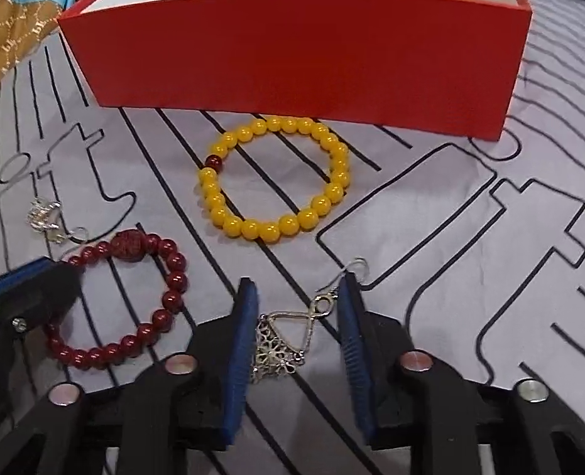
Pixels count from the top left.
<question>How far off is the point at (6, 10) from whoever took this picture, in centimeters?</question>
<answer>~32cm</answer>
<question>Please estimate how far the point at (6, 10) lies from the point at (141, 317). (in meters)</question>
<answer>~0.46m</answer>
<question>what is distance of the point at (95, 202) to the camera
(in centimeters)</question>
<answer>~17cm</answer>
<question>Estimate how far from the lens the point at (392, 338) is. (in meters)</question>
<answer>~0.09m</answer>
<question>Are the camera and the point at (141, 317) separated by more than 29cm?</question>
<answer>No</answer>
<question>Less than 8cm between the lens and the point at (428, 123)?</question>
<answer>No</answer>
